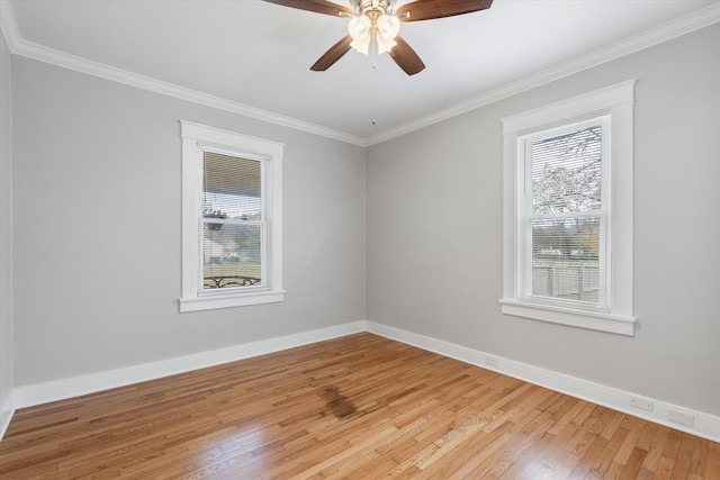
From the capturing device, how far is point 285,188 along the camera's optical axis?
4.06 meters

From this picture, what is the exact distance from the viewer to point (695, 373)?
2.22 meters

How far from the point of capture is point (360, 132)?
4.54m

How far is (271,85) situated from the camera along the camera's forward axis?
3211mm

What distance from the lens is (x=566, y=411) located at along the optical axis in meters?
2.50

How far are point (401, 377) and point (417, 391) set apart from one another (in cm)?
33

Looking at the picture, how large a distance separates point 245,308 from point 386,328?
1.90 m

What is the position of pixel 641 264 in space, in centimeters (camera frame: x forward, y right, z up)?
(244, 210, -18)

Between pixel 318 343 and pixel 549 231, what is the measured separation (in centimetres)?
295

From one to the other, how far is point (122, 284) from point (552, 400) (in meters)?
3.87

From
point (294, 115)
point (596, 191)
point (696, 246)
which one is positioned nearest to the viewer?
point (696, 246)

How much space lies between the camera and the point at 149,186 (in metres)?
3.12

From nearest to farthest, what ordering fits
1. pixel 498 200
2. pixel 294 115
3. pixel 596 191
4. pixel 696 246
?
1. pixel 696 246
2. pixel 596 191
3. pixel 498 200
4. pixel 294 115

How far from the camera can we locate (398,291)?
14.3 feet

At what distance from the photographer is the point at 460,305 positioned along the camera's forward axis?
11.9 ft

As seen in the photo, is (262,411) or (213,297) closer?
(262,411)

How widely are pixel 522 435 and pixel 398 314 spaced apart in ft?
7.39

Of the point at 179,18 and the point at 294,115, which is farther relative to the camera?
the point at 294,115

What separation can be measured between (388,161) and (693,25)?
9.76 ft

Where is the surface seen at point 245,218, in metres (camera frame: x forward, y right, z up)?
(3.82, -1.33, 0.25)

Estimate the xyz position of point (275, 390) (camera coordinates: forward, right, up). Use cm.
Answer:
(288, -75, -133)

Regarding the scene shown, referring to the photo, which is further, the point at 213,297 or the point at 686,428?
the point at 213,297

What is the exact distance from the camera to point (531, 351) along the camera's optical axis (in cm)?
305
